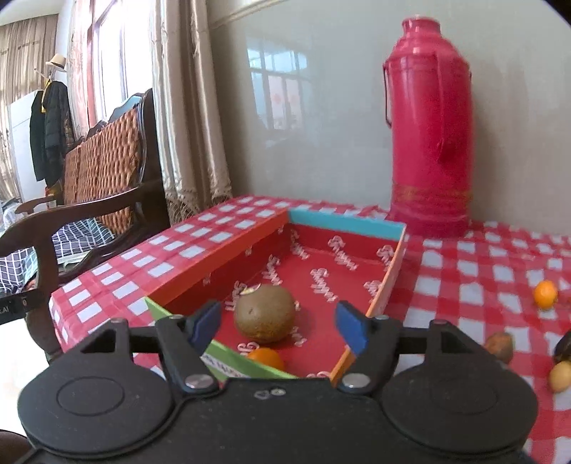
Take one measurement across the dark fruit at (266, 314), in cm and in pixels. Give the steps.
Physical span ≈ 5.2 cm
Endpoints: (234, 314), (294, 314)
Span in pixels = 294 - 234 = 60 px
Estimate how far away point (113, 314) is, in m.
0.274
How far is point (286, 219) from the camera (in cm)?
37.6
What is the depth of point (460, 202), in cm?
34.2
